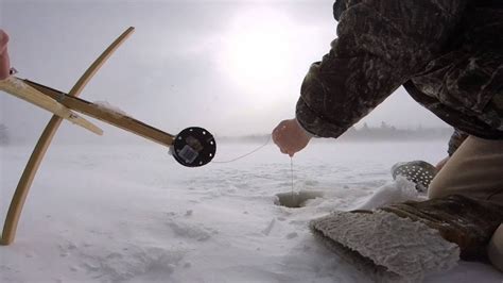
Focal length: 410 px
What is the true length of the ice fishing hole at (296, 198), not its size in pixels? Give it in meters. 0.18
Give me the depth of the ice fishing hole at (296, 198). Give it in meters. 1.57
